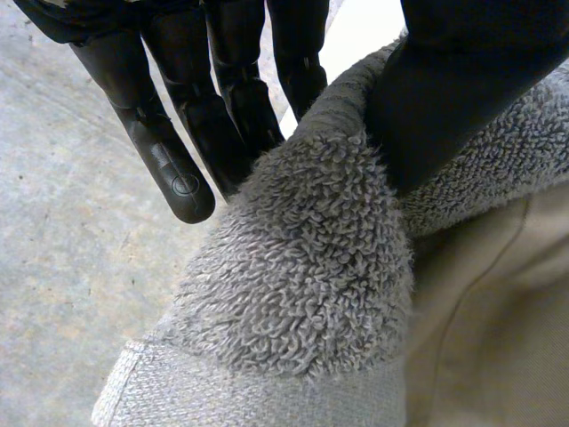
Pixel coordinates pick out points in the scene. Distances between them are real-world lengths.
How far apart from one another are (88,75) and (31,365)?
1.505ft

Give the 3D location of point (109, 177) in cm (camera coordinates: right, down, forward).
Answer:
(-29.1, -6.5, 57.5)

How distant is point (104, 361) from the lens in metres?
0.566

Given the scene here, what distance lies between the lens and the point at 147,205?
0.603 m

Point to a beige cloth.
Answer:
(480, 311)

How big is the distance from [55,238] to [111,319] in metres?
0.157

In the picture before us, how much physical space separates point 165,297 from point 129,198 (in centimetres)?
18.4

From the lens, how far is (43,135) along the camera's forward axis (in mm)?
530

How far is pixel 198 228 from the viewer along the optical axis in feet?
2.127

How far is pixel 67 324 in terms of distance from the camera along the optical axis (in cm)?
54.1

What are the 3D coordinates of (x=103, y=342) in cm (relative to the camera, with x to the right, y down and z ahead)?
(-29.7, 20.7, 56.6)

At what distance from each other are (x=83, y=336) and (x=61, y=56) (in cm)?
44.5

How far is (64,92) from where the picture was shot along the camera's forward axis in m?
0.544

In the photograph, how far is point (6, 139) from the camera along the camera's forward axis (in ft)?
1.668

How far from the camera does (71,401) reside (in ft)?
1.776
